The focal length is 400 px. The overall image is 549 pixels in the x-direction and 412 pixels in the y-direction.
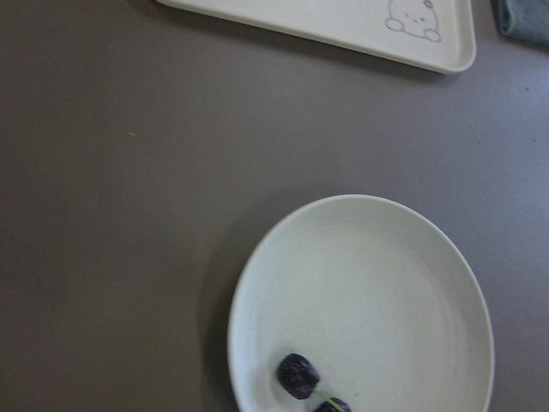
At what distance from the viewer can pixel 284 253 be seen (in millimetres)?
272

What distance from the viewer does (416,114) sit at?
34.3 centimetres

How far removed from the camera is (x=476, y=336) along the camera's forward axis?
30.5 cm

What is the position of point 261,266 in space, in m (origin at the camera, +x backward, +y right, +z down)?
(-0.260, -0.009, 0.038)

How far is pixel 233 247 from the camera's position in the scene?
27.0 cm

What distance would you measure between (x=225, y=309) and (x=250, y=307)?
17mm

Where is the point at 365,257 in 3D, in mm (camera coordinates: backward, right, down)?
(-300, 68, 37)

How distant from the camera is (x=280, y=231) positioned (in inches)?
10.41

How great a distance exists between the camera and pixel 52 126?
0.791ft

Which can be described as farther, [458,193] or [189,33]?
[458,193]

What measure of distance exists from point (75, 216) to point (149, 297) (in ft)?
0.214

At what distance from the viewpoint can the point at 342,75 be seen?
0.326m

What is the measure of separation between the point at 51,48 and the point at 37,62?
0.042ft

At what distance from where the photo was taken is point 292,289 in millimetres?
275

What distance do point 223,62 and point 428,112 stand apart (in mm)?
182

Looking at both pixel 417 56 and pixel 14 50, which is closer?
pixel 14 50

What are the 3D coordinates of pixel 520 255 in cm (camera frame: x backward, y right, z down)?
(-35.5, 21.9, 4.2)

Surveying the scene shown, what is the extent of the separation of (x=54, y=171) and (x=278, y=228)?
5.51 inches

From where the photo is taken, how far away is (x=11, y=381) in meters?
0.209

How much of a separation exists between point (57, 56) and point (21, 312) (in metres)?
0.156

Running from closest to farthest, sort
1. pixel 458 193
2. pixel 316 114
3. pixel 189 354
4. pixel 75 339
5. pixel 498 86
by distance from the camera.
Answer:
pixel 75 339, pixel 189 354, pixel 316 114, pixel 458 193, pixel 498 86

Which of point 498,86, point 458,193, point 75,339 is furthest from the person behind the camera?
point 498,86

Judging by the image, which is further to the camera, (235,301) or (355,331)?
(355,331)
